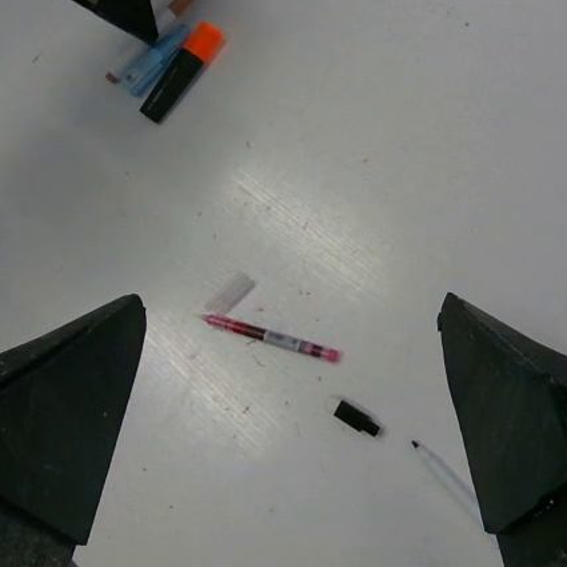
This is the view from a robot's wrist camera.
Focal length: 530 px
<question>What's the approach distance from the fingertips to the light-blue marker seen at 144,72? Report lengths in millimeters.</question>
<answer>about 365 millimeters</answer>
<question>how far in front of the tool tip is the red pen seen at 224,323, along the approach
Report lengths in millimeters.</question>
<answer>about 141 millimeters</answer>
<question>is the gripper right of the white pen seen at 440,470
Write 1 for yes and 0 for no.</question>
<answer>0</answer>
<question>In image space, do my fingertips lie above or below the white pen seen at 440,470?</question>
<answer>above</answer>
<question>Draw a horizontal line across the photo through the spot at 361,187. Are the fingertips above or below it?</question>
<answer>below</answer>
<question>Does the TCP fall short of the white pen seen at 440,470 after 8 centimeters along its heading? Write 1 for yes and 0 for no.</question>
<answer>0</answer>
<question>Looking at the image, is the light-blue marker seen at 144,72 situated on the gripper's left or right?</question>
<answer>left</answer>
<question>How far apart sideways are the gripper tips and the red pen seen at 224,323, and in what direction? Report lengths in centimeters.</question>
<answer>6.3 centimeters to the left</answer>
